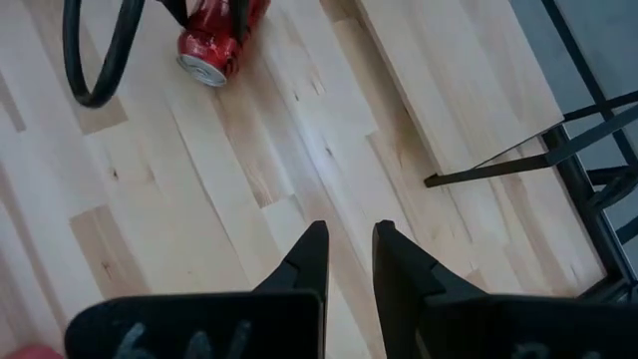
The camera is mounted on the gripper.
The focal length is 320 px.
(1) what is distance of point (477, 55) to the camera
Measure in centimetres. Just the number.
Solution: 39.9
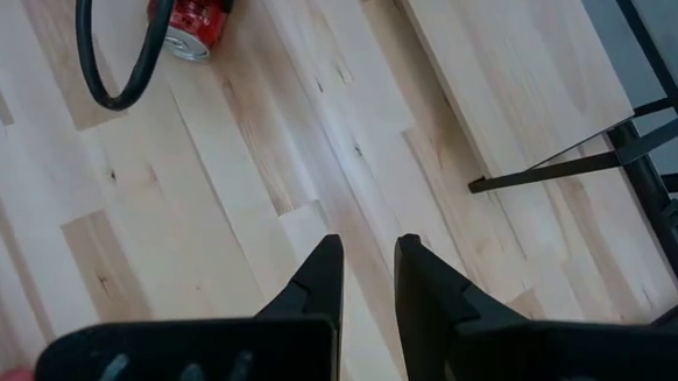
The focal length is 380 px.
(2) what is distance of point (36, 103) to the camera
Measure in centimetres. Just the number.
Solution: 33.0
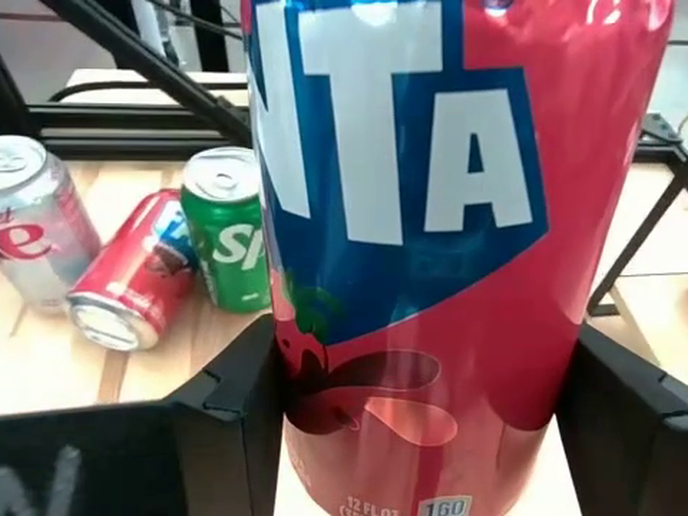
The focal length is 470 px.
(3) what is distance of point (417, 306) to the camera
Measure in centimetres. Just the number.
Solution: 6.9
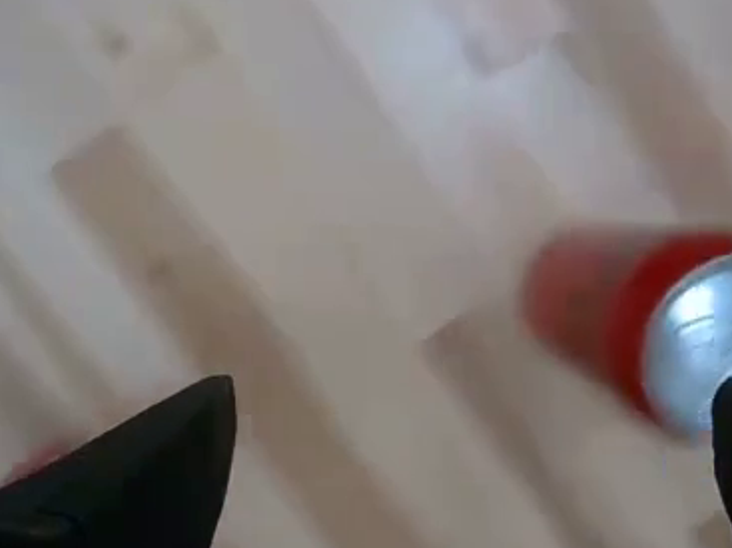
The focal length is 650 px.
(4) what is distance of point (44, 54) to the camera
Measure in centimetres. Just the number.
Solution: 27.6
